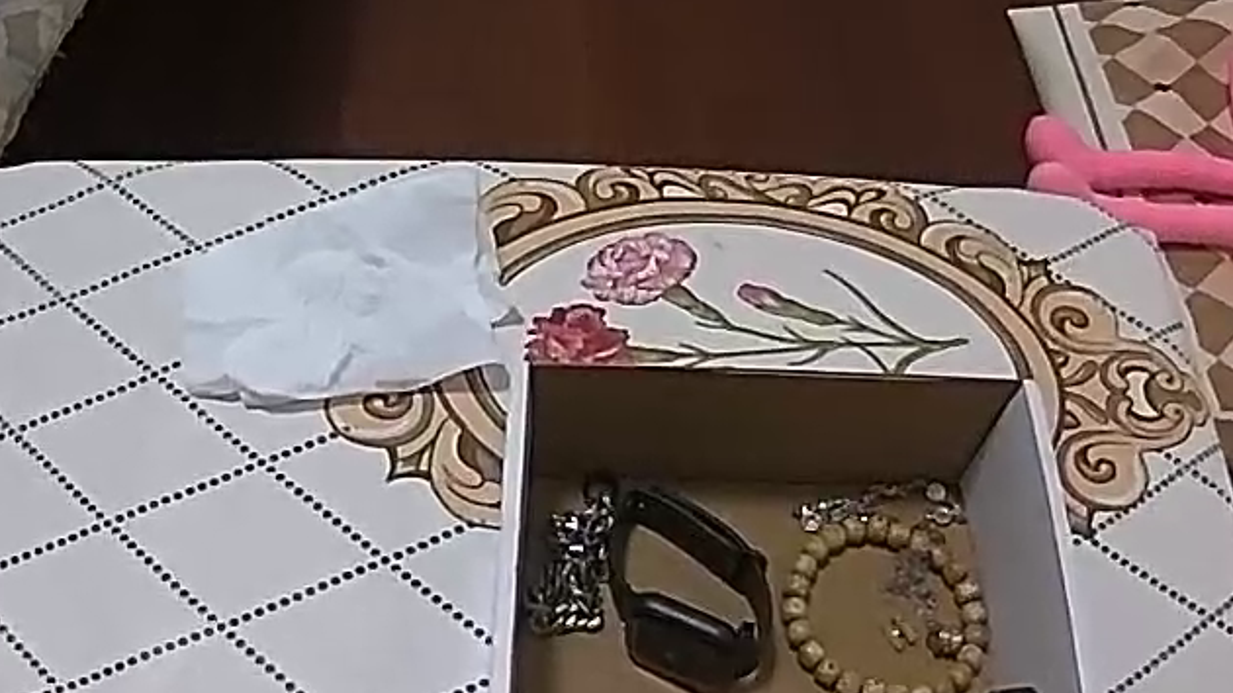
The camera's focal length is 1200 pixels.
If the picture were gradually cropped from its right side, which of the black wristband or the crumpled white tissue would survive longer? the crumpled white tissue
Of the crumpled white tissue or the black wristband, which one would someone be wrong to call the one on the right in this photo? the crumpled white tissue
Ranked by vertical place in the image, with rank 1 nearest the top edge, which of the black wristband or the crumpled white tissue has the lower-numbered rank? the crumpled white tissue
